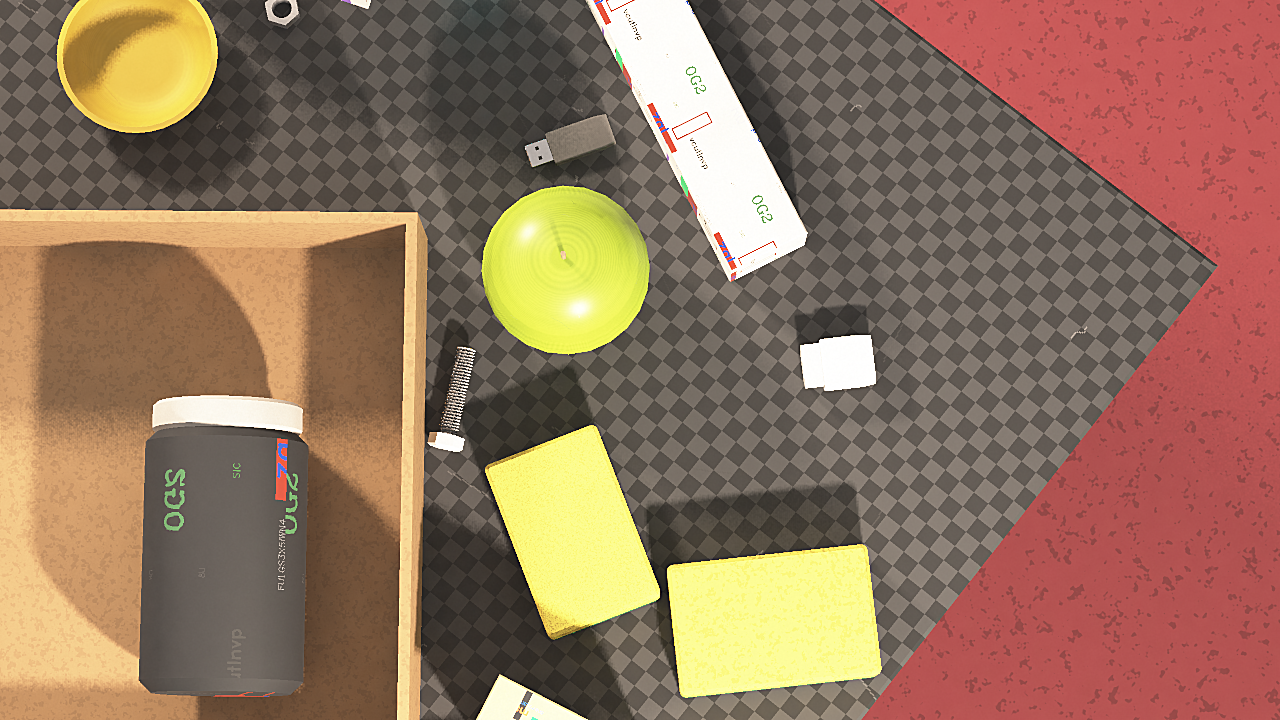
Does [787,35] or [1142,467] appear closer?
[787,35]

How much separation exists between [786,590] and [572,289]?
0.184 meters

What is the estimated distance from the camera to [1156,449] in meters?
2.462

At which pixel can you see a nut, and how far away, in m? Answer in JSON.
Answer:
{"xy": [282, 21], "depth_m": 1.736}

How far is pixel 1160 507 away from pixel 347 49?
930 millimetres

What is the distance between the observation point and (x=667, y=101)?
1.699 m

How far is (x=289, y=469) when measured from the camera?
5.402 feet

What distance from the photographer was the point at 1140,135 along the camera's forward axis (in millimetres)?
2495

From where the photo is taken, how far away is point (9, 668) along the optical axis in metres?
1.696

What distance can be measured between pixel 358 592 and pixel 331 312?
144mm

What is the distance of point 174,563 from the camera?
162.7 cm

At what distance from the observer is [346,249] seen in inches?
67.89

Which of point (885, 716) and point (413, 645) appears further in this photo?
point (885, 716)

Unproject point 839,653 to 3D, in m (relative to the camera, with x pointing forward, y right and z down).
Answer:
(1.666, 0.099, 0.145)

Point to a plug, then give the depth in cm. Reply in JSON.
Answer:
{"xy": [838, 363], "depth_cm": 170.3}

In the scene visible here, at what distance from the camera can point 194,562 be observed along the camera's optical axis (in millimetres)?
1623

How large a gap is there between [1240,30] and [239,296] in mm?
1042

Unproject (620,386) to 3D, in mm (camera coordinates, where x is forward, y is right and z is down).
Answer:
(1717, -10, 14)
